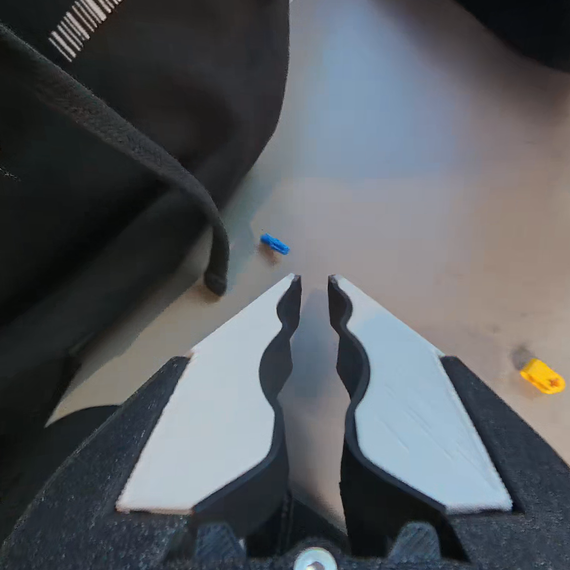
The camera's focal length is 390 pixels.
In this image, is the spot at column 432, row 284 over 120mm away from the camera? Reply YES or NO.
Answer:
YES
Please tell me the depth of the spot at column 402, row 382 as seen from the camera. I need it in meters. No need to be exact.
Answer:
0.08m
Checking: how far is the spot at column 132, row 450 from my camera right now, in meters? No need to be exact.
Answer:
0.07m
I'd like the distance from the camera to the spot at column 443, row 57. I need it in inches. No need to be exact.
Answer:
9in
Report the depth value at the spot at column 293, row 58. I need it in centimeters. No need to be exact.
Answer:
23cm
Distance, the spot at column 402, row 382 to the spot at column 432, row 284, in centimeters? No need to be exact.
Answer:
11cm
